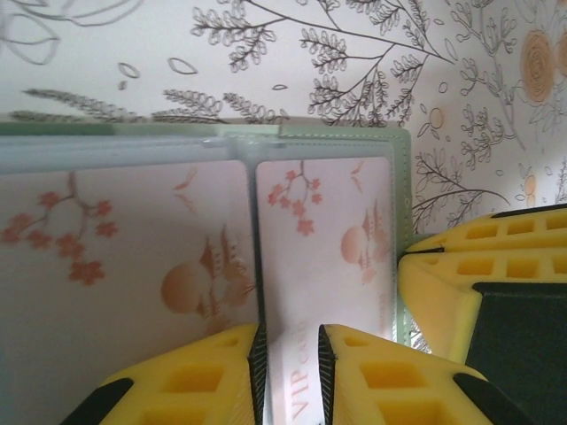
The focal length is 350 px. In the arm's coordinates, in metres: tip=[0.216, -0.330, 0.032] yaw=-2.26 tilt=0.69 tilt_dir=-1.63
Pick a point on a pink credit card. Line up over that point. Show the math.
Pink credit card: at (323, 230)
Spot straight below the gripper: (265, 322)
Error right in the picture ≈ 0.023 m
Error up in the picture ≈ 0.027 m
Picture right, in the arm's axes = (cos(yaw), sin(yaw)) = (cos(-2.26), sin(-2.26)) = (-0.636, -0.772)
Picture up, in the arm's axes = (-sin(yaw), cos(yaw)) = (0.772, -0.636)
Move = error right × picture right + error up × picture up = 0.023 × (-0.636, -0.772) + 0.027 × (0.772, -0.636) = (0.006, -0.035) m
Goal = tip + move = (0.216, -0.330) + (0.006, -0.035) = (0.222, -0.365) m
Distance to move = √(0.006² + (-0.035)²) = 0.036 m
Lined up to begin with (within 0.02 m)? 0.036 ≥ 0.02, so no
